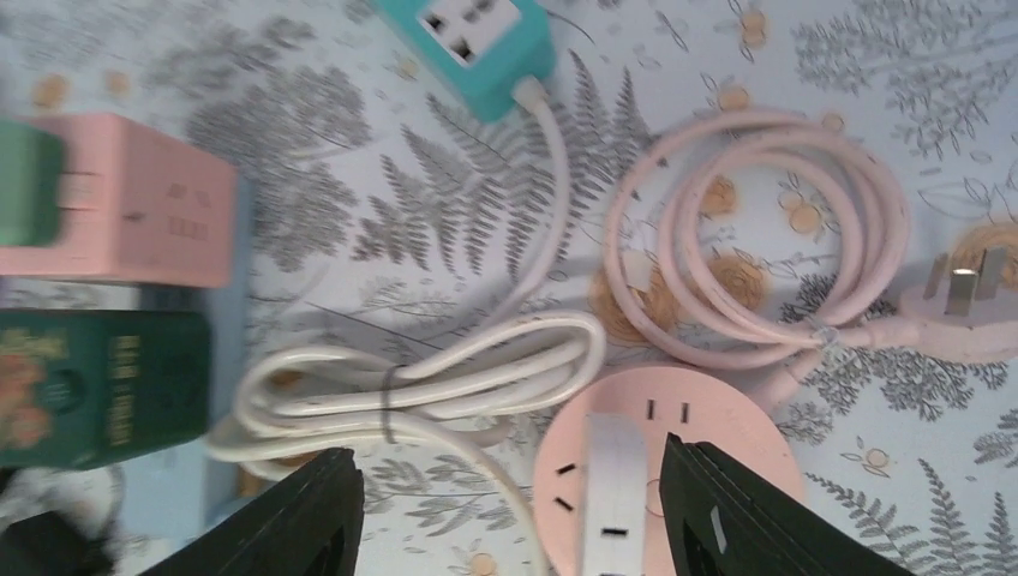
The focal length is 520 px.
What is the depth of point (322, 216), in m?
0.260
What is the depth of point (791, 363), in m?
0.210
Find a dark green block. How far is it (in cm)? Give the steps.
Position in the image: (103, 369)
Edges: (105, 311), (105, 463)
Apparent span = 463 - 311 = 152 px
True span ≈ 5.4 cm
Depth = focal length * true span / apparent span = 520 * 5.4 / 152 = 18.5 cm
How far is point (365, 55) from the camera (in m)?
0.262
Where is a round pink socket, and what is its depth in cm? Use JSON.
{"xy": [680, 402], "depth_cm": 19.7}
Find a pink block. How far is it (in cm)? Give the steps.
Position in the image: (147, 189)
Edges: (114, 281), (124, 118)
Apparent span = sqrt((124 - 114)^2 + (281 - 118)^2) = 163 px
True span ≈ 5.9 cm
Depth = focal length * true span / apparent span = 520 * 5.9 / 163 = 18.8 cm
